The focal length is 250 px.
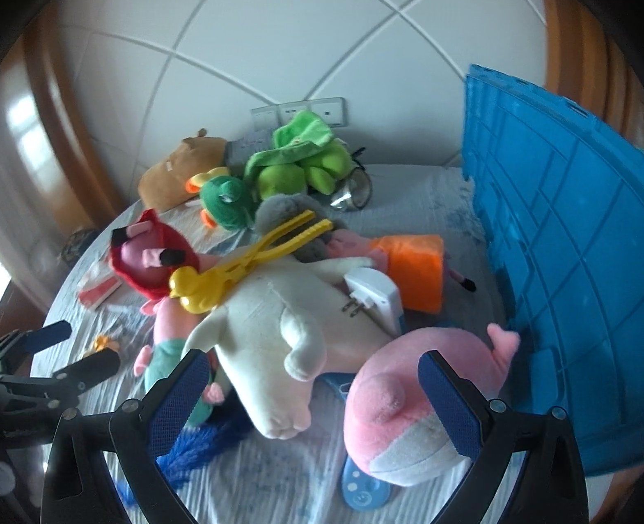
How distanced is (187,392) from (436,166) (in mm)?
723

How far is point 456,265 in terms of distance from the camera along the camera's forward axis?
1.252 feet

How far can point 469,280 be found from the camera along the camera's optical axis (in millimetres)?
335

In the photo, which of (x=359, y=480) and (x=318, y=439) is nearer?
(x=359, y=480)

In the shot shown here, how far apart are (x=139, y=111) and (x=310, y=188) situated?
0.65 metres

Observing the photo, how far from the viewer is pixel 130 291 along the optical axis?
42.3 cm

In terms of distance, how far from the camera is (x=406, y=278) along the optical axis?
0.29 metres

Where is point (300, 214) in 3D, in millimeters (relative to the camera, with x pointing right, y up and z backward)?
(-28, 62, -325)

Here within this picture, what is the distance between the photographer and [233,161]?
0.53m

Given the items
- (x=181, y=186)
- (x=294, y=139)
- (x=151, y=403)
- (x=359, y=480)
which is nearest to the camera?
(x=151, y=403)

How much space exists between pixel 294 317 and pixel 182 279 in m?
0.12

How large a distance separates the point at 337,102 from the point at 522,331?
2.082 feet

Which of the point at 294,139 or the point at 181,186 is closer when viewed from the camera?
the point at 294,139

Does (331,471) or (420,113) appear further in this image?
(420,113)

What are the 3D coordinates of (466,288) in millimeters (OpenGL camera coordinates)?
(217, -37, -334)

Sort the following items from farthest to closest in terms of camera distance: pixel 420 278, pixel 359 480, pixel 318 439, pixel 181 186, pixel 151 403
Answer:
pixel 181 186 > pixel 420 278 > pixel 318 439 > pixel 359 480 > pixel 151 403

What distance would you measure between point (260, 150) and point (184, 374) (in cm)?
54.0

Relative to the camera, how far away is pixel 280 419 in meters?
0.18

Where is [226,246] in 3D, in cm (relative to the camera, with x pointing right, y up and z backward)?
(-18.4, 3.1, -46.6)

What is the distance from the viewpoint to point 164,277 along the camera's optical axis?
0.816ft

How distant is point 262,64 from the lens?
19.33 inches

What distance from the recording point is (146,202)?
56.2 centimetres

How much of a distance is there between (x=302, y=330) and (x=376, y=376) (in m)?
0.08
